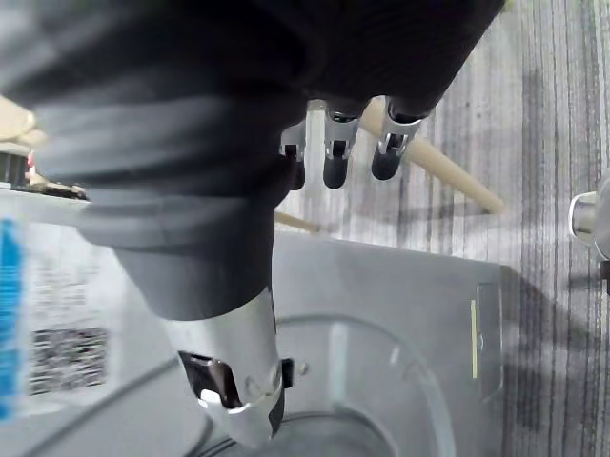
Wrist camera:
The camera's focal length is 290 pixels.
- Determine whether the spot at pixel column 516, row 430 is located at a distance greater than 1000 mm from the camera.
- No.
- How far away from the viewer does the spot at pixel column 293, row 313 sit?
- About 173 mm from the camera.
- distance camera the spot at pixel column 467, row 78
- The depth is 505 mm.
- camera to the spot at pixel column 62, row 246 distance pls
- About 106 mm from the camera.
- the spot at pixel column 253, row 391 further than 100 mm from cam
- No.
